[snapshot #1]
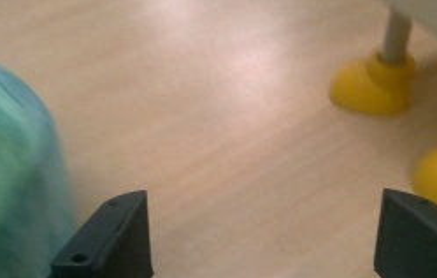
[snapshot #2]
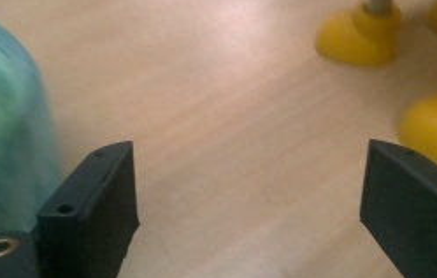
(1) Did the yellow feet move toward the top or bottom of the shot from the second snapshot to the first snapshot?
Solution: Bottom
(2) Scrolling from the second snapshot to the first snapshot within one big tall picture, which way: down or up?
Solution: Up
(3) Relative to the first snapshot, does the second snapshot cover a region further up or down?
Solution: Down
